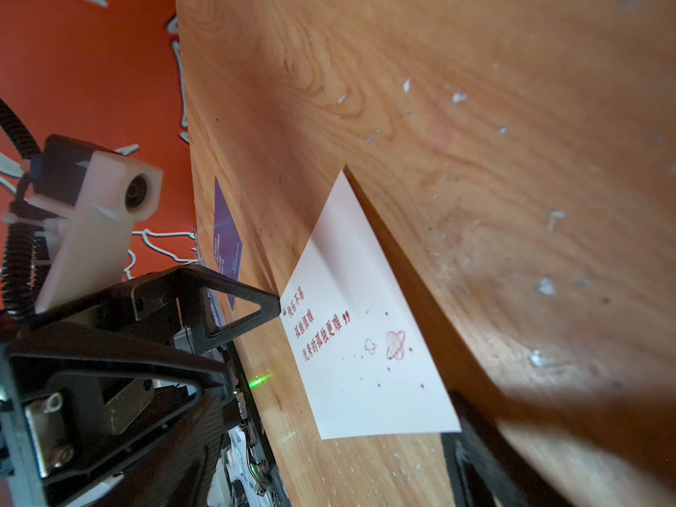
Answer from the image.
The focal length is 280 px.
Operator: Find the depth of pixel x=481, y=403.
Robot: 89 mm
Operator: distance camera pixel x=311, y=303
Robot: 174 mm
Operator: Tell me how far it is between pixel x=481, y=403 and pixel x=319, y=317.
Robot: 98 mm
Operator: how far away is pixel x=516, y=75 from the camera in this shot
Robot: 65 mm
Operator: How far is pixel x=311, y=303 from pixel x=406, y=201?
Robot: 97 mm
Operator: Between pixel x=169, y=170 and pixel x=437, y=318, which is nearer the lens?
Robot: pixel x=437, y=318
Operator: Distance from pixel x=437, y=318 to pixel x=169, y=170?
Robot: 523 mm
